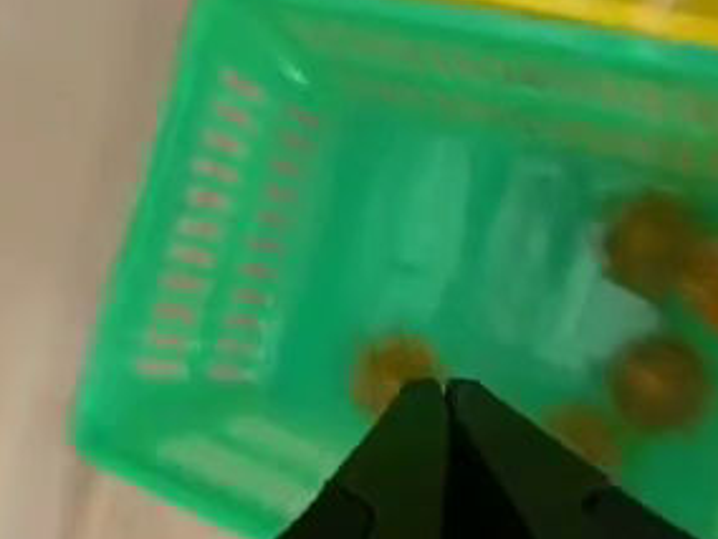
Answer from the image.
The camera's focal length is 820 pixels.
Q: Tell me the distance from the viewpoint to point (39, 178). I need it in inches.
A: ~10.7 in
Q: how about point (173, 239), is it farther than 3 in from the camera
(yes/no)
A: yes
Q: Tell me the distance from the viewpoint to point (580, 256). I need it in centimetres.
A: ~20.0 cm
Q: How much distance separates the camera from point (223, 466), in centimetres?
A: ~18.6 cm
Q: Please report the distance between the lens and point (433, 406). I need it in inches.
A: ~3.8 in
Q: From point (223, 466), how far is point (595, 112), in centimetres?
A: ~11.3 cm
